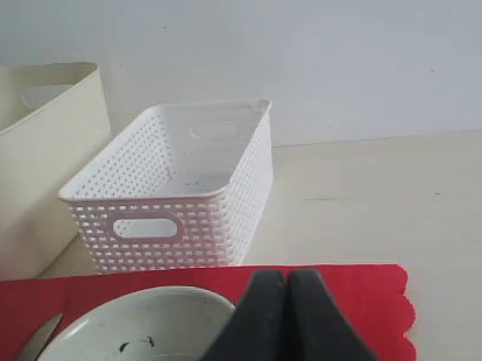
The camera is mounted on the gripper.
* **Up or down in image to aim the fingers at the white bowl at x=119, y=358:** down
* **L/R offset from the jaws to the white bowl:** left: 110 millimeters
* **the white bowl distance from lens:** 394 millimeters
